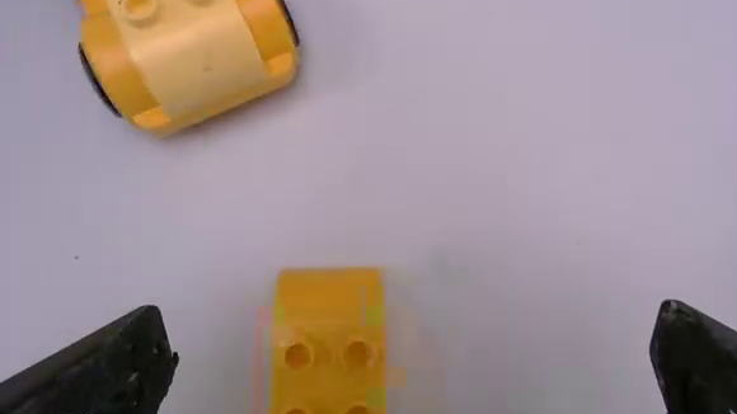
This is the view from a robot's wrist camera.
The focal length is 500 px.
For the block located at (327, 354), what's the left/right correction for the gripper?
0.022 metres left
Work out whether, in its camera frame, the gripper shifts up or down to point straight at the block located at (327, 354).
Down
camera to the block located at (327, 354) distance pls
0.130 metres
